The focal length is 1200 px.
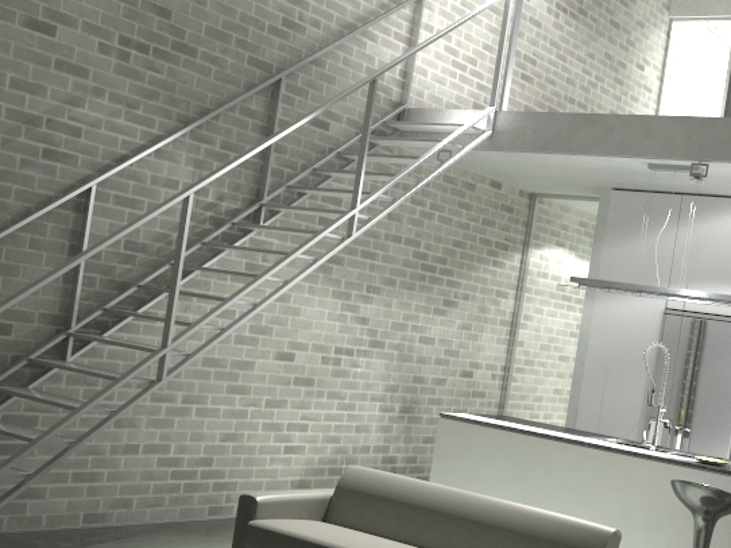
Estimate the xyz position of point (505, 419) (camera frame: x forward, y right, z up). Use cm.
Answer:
(897, 106, -110)

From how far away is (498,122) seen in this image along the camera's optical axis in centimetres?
917

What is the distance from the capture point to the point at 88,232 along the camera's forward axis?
24.5 ft

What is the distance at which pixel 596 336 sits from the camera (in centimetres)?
1007

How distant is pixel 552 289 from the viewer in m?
11.2

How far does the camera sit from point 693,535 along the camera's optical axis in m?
6.89

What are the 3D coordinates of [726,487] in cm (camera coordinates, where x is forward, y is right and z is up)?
(725, 225, -134)

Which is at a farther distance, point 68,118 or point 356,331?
point 356,331

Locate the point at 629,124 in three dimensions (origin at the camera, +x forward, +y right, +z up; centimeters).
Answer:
(846, 188, 106)

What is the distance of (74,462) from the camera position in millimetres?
7629

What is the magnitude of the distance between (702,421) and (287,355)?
3330mm

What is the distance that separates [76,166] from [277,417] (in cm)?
254

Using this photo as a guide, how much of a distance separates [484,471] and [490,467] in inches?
2.1

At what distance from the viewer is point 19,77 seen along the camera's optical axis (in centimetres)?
711

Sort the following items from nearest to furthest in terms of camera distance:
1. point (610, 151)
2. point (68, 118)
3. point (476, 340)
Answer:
point (68, 118) < point (610, 151) < point (476, 340)

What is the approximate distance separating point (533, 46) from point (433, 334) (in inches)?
115

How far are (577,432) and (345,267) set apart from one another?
2.23m

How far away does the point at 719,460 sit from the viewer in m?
7.58

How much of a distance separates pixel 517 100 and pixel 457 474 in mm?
4034

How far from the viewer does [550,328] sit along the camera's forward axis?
437 inches

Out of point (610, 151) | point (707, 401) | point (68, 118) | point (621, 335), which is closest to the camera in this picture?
point (68, 118)

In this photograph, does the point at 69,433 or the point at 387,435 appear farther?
the point at 387,435

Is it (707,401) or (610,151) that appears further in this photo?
(707,401)
